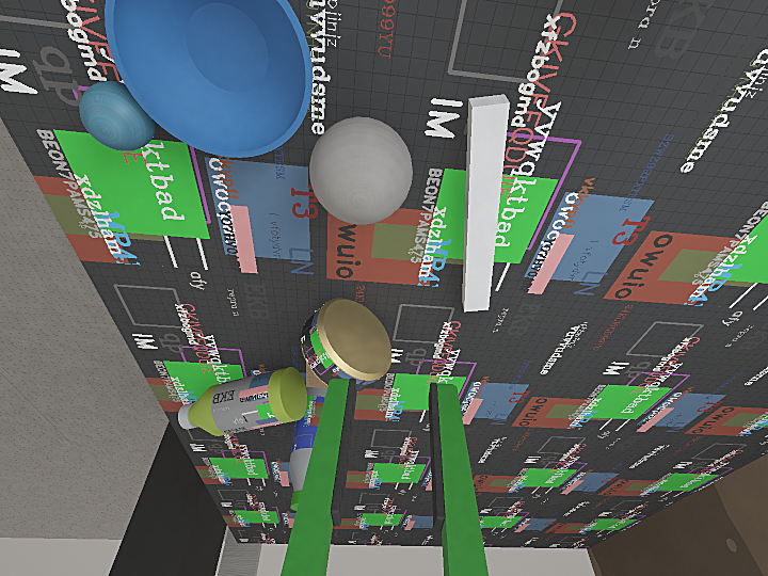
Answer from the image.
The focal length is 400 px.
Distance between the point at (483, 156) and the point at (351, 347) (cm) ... 18.7
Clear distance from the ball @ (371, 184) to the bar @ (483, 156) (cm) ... 4.3
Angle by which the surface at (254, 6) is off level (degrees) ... 37
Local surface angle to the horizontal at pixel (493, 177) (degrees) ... 0
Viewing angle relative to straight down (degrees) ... 45
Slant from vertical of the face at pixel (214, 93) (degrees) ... 56
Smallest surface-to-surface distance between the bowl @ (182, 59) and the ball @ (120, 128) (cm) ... 0.7
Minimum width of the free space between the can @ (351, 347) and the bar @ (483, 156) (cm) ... 7.7
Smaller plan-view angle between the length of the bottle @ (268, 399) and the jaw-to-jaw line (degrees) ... 21
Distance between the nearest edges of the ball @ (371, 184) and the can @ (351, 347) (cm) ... 10.5
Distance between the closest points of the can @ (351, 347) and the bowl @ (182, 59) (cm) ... 14.6
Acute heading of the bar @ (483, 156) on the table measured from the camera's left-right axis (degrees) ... 83
